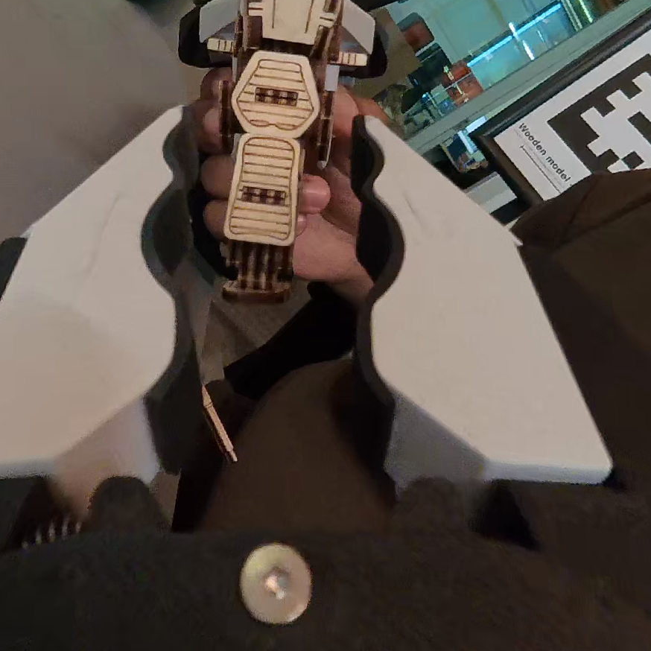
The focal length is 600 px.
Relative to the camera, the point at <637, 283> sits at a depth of 29.2 centimetres.
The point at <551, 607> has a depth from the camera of 5.8 centimetres.
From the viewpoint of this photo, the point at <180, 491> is 23.0 centimetres away.
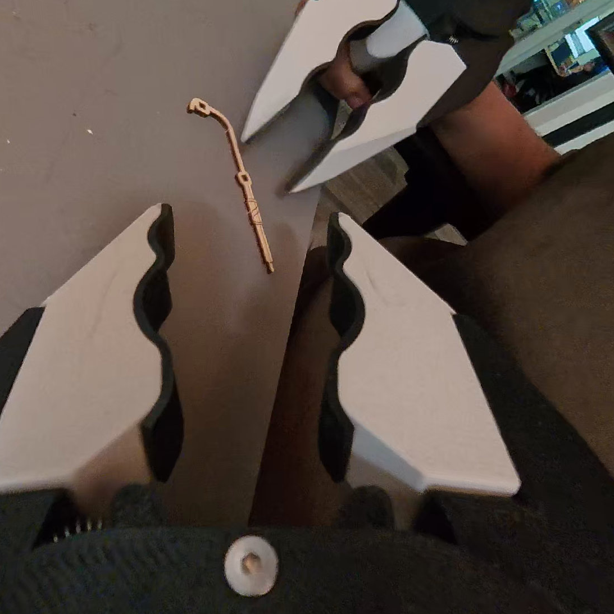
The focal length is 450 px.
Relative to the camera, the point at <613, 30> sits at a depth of 62.8 centimetres.
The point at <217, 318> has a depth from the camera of 16.9 centimetres.
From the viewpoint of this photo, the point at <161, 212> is 12.2 centimetres away.
